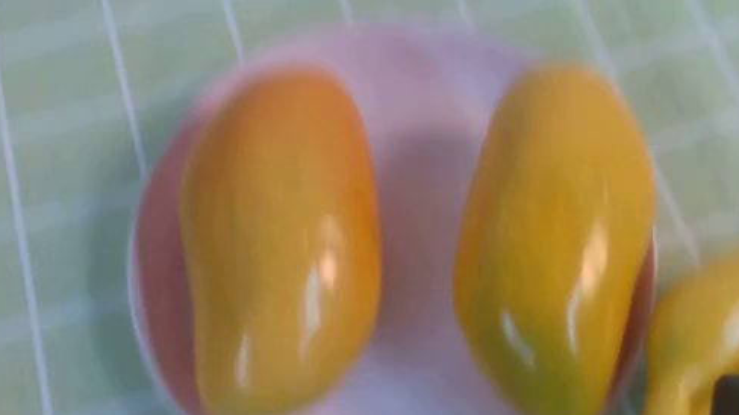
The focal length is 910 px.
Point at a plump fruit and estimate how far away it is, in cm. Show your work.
Position in the image: (279, 202)
Edge pixels: (265, 77), (298, 408)
Size in pixels = √((298 − 265)² + (408 − 77)²) = 333 px
Actual size ≈ 11.0 cm
Depth = focal length × actual size ÷ size in pixels = 910 × 11.0 ÷ 333 = 30.1 cm
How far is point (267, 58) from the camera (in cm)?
35.3
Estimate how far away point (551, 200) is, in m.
0.28
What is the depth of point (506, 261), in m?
0.28
